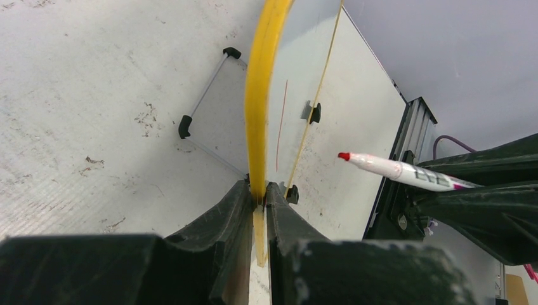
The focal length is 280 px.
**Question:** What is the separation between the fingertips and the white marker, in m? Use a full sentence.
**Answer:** Distance from the claw tips to the white marker is estimated at 0.072 m.

